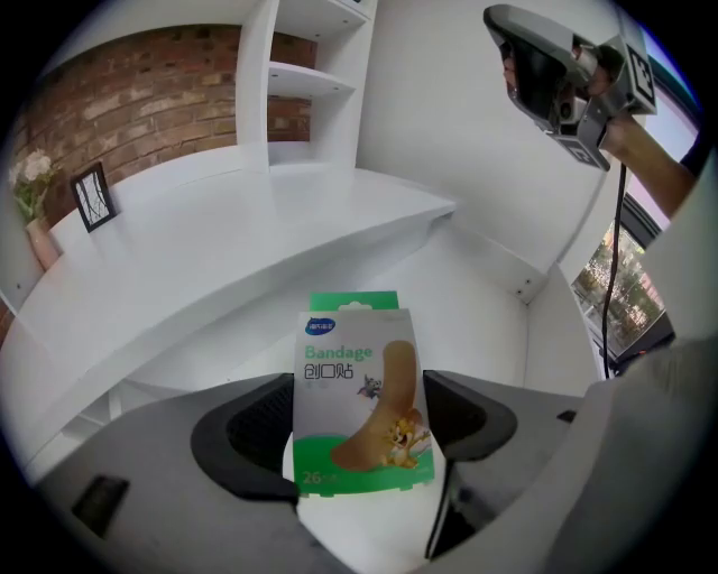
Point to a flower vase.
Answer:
(35, 213)

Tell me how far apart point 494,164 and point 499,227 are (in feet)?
0.839

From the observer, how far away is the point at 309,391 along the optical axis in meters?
0.088

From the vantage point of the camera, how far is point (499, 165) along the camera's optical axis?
0.456 m

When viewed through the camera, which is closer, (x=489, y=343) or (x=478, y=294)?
(x=489, y=343)

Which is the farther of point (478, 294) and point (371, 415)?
point (478, 294)

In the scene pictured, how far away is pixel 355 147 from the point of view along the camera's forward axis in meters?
0.468

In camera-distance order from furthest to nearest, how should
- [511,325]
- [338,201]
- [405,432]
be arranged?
[511,325] → [338,201] → [405,432]

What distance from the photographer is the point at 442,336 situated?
0.731ft

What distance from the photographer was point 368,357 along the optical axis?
0.098 metres

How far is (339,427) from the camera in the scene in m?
0.077

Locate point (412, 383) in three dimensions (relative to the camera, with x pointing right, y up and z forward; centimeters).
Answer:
(3.0, -5.8, 9.1)

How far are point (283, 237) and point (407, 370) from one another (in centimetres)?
12.5

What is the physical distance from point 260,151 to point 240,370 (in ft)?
1.424

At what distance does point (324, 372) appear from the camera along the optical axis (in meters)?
0.094

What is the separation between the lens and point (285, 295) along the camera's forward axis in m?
0.149

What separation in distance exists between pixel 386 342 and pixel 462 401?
5.3 centimetres

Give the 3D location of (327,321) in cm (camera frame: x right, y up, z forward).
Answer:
(-2.2, -2.2, 10.7)

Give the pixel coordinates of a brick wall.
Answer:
(135, 101)
